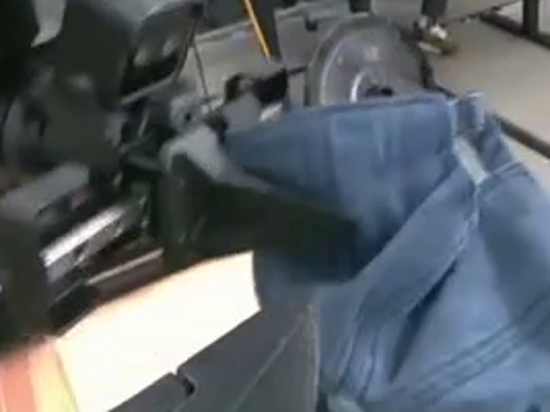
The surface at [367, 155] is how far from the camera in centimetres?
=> 26.3
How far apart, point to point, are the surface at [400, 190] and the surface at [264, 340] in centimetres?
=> 18.5
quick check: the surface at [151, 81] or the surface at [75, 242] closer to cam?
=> surface at [75, 242]
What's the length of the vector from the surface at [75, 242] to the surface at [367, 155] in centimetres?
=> 11.1
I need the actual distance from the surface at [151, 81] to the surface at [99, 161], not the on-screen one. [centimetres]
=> 4.2
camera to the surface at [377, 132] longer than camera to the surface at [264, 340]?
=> yes
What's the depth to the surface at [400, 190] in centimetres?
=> 26.1
